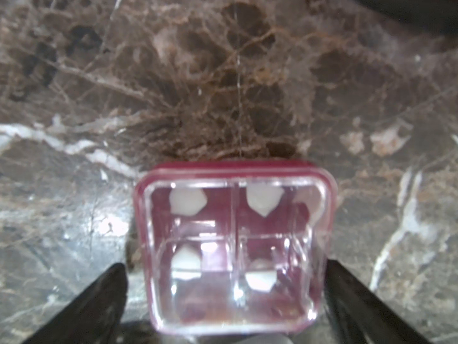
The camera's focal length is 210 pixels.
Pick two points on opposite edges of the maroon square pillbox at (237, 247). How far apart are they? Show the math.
Actual size ≈ 6.8 cm
Endpoints: (142, 250), (327, 246)
Size in the image = sqrt((327 - 142)^2 + (250 - 246)^2) = 185 px
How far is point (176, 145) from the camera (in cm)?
8.5
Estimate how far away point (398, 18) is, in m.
0.075
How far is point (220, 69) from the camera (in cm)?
7.8
